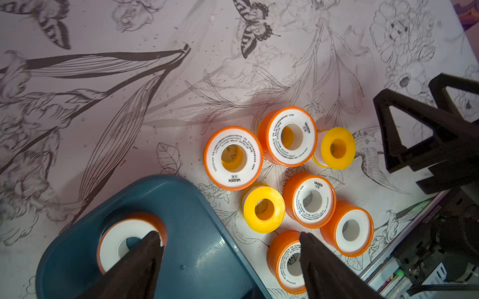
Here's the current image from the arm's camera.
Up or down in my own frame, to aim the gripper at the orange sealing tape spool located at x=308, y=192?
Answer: Down
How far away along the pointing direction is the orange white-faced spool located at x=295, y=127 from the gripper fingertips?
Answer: 14.2 cm
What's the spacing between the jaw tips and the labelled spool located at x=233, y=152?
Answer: 13.4 cm
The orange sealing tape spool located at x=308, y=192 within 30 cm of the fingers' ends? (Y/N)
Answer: Y
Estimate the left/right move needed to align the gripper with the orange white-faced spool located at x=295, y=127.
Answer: Right 8.2 cm
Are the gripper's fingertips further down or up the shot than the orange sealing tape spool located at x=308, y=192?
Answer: Down
